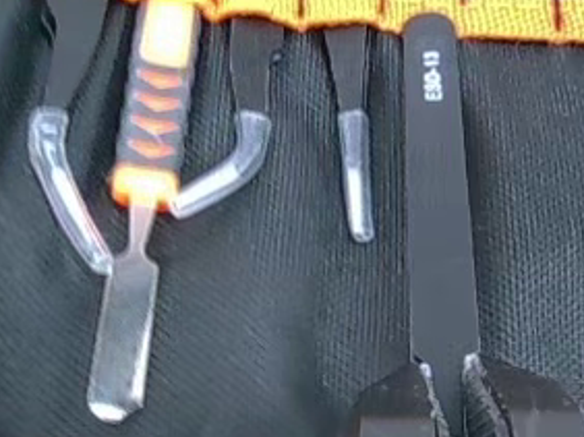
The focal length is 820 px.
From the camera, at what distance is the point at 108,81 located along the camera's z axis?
0.152 meters

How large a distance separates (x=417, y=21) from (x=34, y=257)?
79 millimetres

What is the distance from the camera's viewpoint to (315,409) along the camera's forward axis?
4.66 inches

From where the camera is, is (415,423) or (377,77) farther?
(377,77)

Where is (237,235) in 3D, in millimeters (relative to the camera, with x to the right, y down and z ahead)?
(-9, 3, 137)

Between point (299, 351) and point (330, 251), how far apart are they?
0.018 m

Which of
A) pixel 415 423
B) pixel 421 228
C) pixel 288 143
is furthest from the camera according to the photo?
pixel 288 143

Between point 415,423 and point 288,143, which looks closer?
point 415,423

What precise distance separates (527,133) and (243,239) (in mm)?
57

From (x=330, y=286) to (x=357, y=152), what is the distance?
1.00 inches

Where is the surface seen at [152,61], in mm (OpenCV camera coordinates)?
(-24, -27, 151)

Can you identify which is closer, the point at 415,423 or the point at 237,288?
the point at 415,423

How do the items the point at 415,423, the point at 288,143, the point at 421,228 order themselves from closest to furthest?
the point at 415,423
the point at 421,228
the point at 288,143

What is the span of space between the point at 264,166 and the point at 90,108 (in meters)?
0.031

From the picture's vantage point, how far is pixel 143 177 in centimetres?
13.7

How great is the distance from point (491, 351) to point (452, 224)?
0.077 ft

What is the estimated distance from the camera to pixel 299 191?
0.141 meters

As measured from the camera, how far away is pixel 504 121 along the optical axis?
15.2 cm

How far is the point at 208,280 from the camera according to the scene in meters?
0.131

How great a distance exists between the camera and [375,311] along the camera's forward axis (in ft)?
0.421

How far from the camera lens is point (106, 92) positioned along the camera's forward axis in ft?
0.492

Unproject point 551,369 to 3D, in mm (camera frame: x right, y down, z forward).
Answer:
(41, 24, 124)

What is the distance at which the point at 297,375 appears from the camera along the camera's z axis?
0.122 meters
